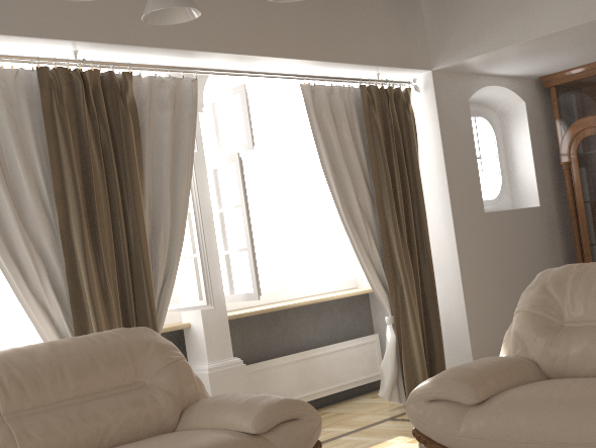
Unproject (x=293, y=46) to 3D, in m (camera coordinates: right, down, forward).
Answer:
(-0.03, -1.08, 5.50)

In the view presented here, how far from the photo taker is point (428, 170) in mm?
6544

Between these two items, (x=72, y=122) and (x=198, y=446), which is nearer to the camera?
(x=198, y=446)

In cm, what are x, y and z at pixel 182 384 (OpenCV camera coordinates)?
(-49, 68, 380)

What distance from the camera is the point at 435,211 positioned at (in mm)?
6524

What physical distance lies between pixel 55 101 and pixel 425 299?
3.00m

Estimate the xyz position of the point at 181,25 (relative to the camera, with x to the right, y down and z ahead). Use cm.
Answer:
(-63, -107, 491)

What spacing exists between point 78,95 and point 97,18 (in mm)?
397

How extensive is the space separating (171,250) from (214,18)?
1325 millimetres

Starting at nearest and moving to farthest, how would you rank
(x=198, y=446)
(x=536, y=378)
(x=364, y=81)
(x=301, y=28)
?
1. (x=198, y=446)
2. (x=536, y=378)
3. (x=301, y=28)
4. (x=364, y=81)

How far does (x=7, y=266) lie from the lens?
13.9ft

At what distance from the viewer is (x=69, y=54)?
466cm

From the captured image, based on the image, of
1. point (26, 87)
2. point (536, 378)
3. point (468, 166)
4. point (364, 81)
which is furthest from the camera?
point (468, 166)

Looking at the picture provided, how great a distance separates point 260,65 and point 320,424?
265cm

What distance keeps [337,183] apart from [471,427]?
9.08 ft

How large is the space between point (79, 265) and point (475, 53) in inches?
127

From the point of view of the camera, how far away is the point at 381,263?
19.8ft

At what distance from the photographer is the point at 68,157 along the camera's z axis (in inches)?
173

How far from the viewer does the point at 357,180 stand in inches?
237

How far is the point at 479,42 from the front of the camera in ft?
20.2

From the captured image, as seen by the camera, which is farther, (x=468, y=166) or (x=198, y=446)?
(x=468, y=166)

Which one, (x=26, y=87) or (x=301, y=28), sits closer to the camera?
(x=26, y=87)

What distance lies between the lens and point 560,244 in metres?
7.42
